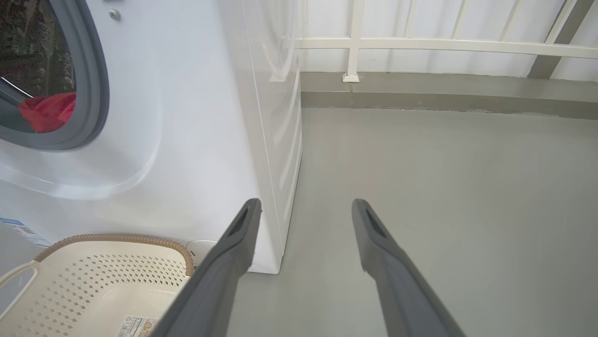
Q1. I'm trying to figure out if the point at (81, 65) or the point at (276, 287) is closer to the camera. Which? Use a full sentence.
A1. Weighing the point at (81, 65) against the point at (276, 287) for camera distance, the nearer is the point at (81, 65).

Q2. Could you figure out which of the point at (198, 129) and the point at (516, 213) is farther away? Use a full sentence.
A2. Of the point at (198, 129) and the point at (516, 213), the one with the larger depth is the point at (516, 213).

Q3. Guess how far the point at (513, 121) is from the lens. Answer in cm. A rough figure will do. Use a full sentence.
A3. Looking through the camera, the point at (513, 121) is about 80 cm away.

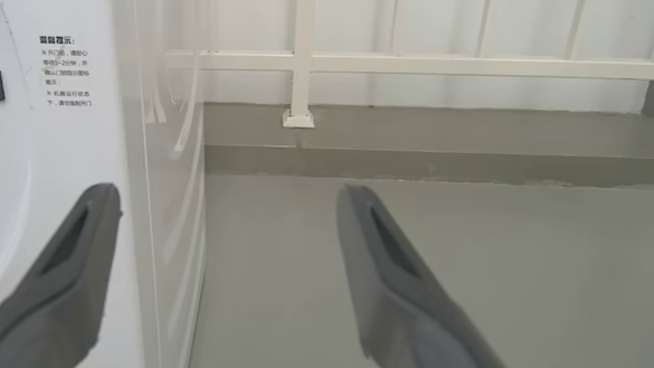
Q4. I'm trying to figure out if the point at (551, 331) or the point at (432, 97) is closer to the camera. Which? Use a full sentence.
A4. Weighing the point at (551, 331) against the point at (432, 97) for camera distance, the nearer is the point at (551, 331).

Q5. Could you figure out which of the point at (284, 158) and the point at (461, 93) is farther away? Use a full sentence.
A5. Of the point at (284, 158) and the point at (461, 93), the one with the larger depth is the point at (461, 93).

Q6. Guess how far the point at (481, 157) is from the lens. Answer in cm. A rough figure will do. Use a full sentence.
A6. Looking through the camera, the point at (481, 157) is about 119 cm away.

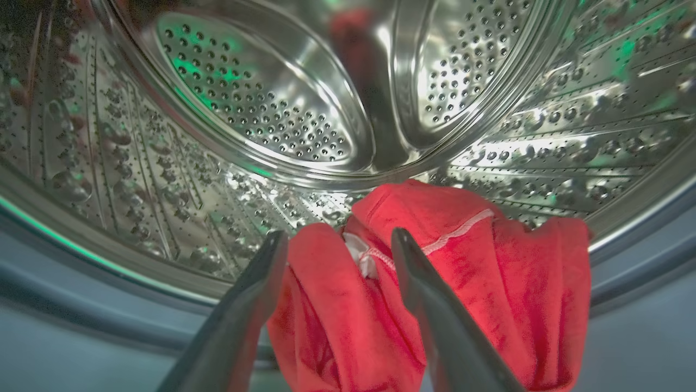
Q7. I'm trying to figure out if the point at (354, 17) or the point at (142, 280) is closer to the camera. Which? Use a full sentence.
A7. Weighing the point at (354, 17) against the point at (142, 280) for camera distance, the nearer is the point at (142, 280).

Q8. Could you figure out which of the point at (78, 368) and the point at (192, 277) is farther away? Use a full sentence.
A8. Of the point at (78, 368) and the point at (192, 277), the one with the larger depth is the point at (192, 277).

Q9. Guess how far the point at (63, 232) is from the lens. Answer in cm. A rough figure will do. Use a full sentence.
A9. Looking through the camera, the point at (63, 232) is about 12 cm away.

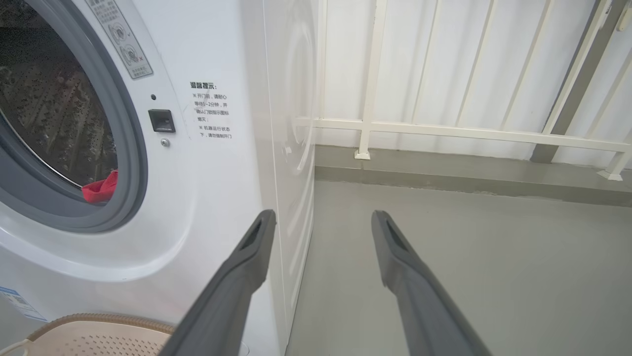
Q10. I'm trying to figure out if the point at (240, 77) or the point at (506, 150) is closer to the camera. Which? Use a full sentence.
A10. Weighing the point at (240, 77) against the point at (506, 150) for camera distance, the nearer is the point at (240, 77).

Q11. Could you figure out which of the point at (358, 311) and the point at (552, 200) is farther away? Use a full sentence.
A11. Of the point at (358, 311) and the point at (552, 200), the one with the larger depth is the point at (552, 200).

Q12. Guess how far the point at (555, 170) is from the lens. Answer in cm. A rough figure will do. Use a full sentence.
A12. Looking through the camera, the point at (555, 170) is about 102 cm away.

